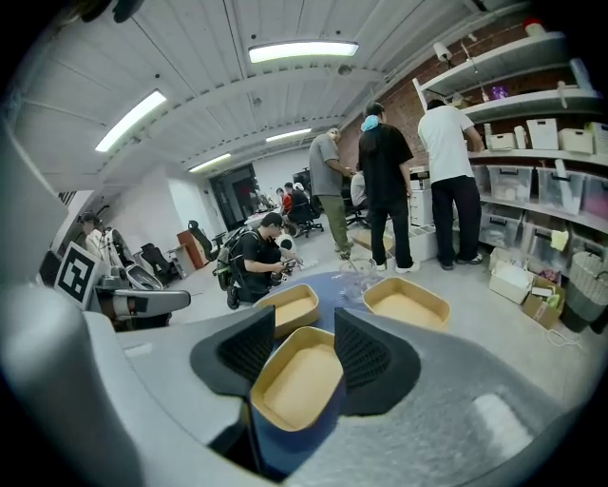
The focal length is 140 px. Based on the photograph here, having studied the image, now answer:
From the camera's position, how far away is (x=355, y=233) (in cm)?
232.2

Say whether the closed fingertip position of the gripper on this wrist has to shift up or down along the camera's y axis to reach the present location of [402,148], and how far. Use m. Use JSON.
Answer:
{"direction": "up", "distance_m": 0.710}

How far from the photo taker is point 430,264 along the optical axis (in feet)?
3.805

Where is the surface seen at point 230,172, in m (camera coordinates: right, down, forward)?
(-2.621, -2.368, 4.520)

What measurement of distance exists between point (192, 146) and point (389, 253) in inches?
171.24

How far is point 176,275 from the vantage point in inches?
110.44

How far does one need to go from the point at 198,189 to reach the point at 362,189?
4585mm

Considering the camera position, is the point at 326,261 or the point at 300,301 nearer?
the point at 300,301

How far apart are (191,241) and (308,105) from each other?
415.8 centimetres

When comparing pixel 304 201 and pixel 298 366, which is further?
pixel 304 201

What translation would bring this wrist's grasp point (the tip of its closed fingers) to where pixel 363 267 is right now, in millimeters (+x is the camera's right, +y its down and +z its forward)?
(153, 17, 231)

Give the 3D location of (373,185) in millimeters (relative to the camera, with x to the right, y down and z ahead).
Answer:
(565, -443, 1067)

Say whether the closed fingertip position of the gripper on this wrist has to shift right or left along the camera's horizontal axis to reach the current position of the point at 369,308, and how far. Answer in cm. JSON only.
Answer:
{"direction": "right", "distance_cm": 13.5}

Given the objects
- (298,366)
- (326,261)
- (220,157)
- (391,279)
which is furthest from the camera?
(220,157)

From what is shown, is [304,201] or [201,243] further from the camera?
[304,201]

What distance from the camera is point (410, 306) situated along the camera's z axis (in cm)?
25.6

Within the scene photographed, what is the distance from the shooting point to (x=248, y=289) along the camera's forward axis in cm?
136.5

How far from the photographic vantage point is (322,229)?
10.251 feet

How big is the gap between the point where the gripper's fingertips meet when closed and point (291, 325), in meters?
0.232

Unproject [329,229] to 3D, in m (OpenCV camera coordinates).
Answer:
(0.542, -0.213, 3.114)

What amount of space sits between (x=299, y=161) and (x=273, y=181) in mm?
1215

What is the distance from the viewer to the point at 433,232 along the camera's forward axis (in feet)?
3.770

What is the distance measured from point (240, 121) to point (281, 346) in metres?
3.769

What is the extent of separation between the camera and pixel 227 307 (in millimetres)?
1478

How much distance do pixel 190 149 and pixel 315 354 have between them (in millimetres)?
4359

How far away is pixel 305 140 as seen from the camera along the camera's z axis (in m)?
4.322

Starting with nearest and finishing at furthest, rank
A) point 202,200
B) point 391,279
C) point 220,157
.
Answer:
point 391,279 → point 220,157 → point 202,200
